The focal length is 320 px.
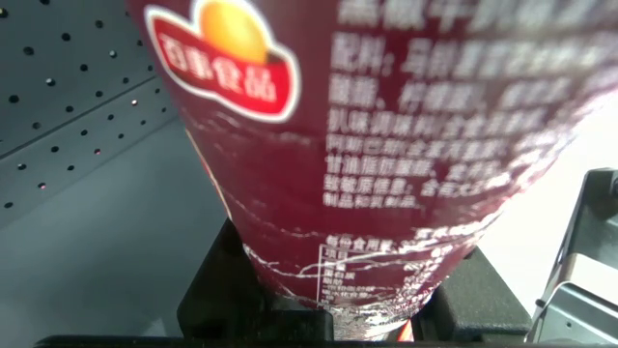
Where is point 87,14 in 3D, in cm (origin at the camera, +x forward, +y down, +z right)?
(23.0, -12.0, -16.3)

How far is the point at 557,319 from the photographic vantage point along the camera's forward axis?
412mm

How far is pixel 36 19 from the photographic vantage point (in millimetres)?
208

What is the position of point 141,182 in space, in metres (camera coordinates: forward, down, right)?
(0.325, 0.003, -0.173)

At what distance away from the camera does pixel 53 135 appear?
0.838 feet

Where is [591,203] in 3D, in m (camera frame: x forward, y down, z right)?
(0.491, 0.038, 0.440)

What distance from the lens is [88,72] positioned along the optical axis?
0.829 ft

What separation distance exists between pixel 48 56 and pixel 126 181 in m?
0.129

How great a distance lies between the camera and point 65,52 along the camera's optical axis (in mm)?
232

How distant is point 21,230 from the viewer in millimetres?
261

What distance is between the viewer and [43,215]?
272 mm

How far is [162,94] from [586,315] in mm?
560

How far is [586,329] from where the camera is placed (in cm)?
39.3

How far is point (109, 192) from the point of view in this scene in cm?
30.7
